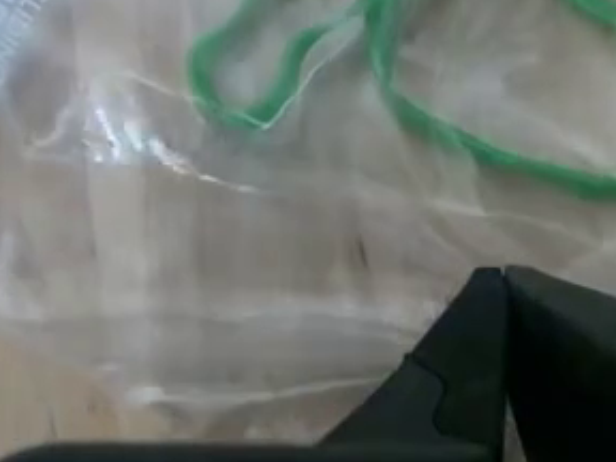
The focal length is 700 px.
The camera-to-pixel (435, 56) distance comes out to 0.124 meters.
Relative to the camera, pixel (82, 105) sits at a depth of 0.137 meters.
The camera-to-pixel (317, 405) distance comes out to 0.118 meters.
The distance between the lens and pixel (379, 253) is 0.120 meters.
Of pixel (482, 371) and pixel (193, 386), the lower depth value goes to pixel (482, 371).
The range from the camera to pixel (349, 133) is 0.125 meters.
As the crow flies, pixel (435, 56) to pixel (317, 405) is 0.064 meters.
